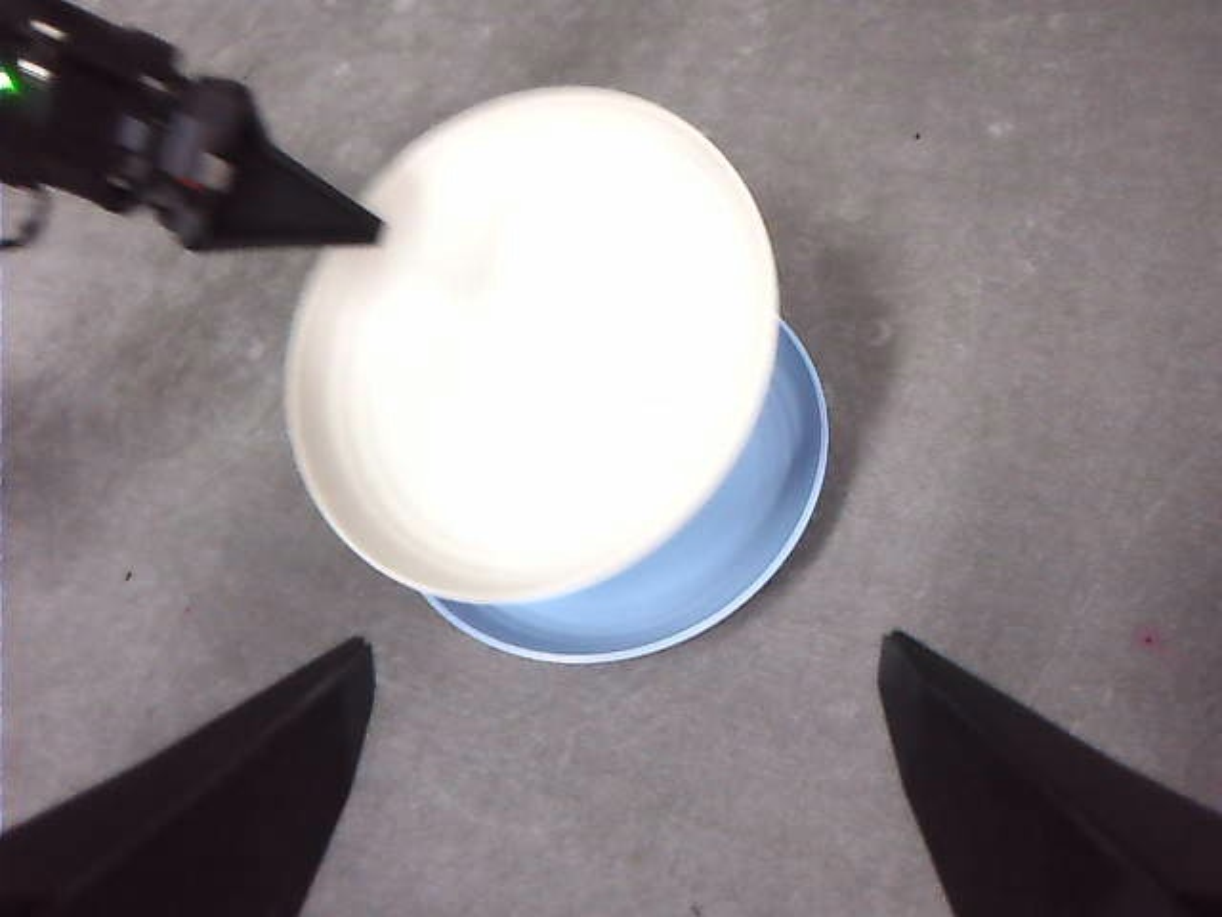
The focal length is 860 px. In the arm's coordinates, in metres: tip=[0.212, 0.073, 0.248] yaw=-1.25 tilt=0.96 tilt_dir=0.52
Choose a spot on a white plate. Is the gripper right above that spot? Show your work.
White plate: at (527, 381)
Going straight down, the gripper lands at: (789, 871)
Offset right in the image ≈ -0.079 m
Offset up in the image ≈ 0.168 m
Image right, in the arm's axes = (cos(yaw), sin(yaw)) = (cos(-1.25), sin(-1.25)) = (0.315, -0.949)
Image up, in the arm's axes = (-sin(yaw), cos(yaw)) = (0.949, 0.315)
Move = offset right · image right + offset up · image up = -0.079 · (0.315, -0.949) + 0.168 · (0.949, 0.315) = (0.135, 0.128) m
Target = tip + move = (0.212, 0.073) + (0.135, 0.128) = (0.347, 0.201) m
Distance to move = √(0.135² + 0.128²) = 0.186 m
Lined up (within 0.02 m)? 0.186 ≥ 0.02, so no
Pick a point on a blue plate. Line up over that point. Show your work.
Blue plate: at (736, 543)
Going straight down, the gripper lands at: (789, 871)
Offset right in the image ≈ -0.009 m
Offset up in the image ≈ 0.122 m
Image right, in the arm's axes = (cos(yaw), sin(yaw)) = (cos(-1.25), sin(-1.25)) = (0.315, -0.949)
Image up, in the arm's axes = (-sin(yaw), cos(yaw)) = (0.949, 0.315)
Move = offset right · image right + offset up · image up = -0.009 · (0.315, -0.949) + 0.122 · (0.949, 0.315) = (0.113, 0.047) m
Target = tip + move = (0.212, 0.073) + (0.113, 0.047) = (0.325, 0.120) m
Distance to move = √(0.113² + 0.047²) = 0.122 m
Already lined up (within 0.02 m)? 0.122 ≥ 0.02, so no
